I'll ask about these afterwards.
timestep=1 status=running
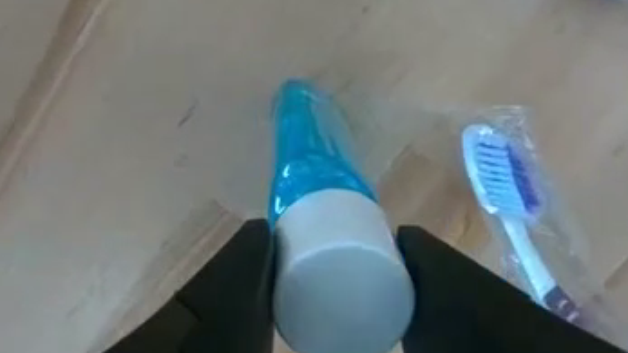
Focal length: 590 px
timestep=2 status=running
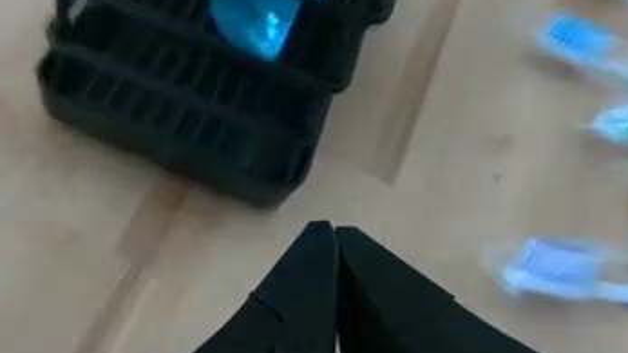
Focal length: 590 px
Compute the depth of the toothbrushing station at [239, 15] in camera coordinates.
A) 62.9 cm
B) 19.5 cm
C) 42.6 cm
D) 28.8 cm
B)
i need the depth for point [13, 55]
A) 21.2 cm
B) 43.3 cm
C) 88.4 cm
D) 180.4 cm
A)
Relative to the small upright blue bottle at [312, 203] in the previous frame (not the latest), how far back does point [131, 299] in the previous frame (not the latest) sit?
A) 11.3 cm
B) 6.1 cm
A)
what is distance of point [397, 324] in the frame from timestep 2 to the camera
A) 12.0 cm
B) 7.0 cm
B)
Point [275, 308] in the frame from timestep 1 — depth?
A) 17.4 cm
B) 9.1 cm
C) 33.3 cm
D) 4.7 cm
B)
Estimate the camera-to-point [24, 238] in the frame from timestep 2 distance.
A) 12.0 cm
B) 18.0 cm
B)
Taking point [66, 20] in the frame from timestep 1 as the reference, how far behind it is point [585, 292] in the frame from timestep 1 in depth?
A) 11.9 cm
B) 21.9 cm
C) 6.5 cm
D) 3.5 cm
C)
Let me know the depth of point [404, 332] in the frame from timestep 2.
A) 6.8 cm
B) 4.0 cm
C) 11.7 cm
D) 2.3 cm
A)
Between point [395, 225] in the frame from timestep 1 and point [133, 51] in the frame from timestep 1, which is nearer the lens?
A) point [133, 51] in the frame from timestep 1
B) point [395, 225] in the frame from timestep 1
A)
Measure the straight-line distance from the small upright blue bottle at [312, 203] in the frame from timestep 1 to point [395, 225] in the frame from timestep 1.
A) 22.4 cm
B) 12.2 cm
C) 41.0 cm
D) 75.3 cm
B)
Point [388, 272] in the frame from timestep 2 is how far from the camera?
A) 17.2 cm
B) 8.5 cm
B)
